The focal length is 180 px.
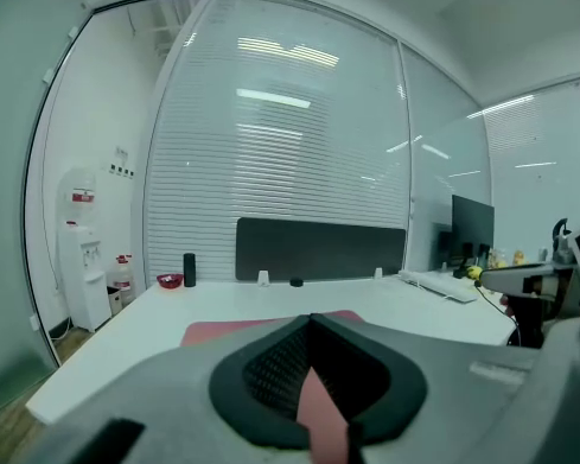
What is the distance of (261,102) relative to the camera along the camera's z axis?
0.638 metres

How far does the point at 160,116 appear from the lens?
1.840 feet

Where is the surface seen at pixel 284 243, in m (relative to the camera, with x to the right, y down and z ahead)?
(-0.023, 0.045, 0.677)

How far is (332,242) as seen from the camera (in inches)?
28.32

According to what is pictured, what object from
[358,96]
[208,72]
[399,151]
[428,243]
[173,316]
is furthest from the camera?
[428,243]

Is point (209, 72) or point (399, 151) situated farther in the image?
point (399, 151)

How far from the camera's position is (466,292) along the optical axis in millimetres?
476

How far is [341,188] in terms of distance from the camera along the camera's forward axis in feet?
2.439

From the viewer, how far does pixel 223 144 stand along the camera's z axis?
2.062 feet

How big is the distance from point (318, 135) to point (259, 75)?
0.377 metres

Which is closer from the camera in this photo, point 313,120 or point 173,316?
point 173,316

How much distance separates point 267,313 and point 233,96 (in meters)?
0.804

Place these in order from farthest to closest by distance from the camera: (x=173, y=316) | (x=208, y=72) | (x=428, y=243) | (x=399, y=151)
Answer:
(x=428, y=243) → (x=399, y=151) → (x=208, y=72) → (x=173, y=316)

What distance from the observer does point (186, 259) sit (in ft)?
1.900

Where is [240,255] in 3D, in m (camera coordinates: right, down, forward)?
(-0.183, 0.087, 0.647)

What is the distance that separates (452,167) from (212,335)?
61.12 inches

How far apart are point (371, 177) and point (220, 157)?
0.666m

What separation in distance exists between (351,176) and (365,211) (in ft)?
0.581

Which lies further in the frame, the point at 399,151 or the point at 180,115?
the point at 399,151

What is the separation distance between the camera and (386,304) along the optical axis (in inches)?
20.76

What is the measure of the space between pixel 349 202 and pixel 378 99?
0.608 m

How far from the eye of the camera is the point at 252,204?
0.674 metres

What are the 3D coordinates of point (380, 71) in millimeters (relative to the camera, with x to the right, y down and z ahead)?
(498, -918, 736)
